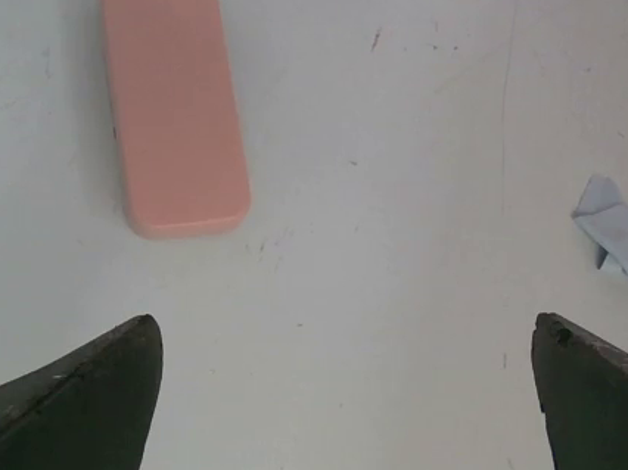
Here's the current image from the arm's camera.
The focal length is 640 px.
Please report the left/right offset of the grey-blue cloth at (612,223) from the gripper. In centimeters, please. Best guess: 20.9 centimeters to the right.
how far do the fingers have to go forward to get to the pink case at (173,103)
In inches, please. 8.5 inches more.
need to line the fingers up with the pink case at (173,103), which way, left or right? Easy: left.
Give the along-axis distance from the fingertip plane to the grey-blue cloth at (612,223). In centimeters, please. 25.7 centimeters in the pointing direction.
